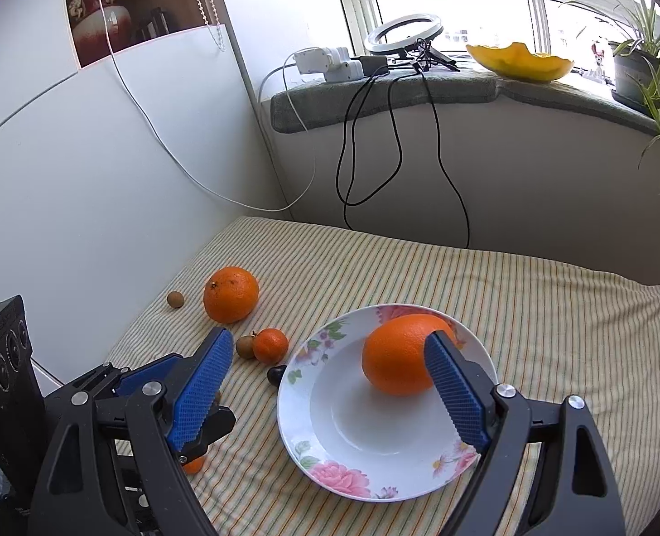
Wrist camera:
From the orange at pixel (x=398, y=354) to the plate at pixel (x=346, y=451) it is 91 mm.
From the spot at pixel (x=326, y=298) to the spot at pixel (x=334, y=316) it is 28 mm.
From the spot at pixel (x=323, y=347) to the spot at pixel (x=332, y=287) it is 101 mm.
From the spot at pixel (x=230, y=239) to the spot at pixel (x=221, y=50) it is 381 mm.
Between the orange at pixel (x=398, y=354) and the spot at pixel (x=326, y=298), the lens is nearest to the orange at pixel (x=398, y=354).
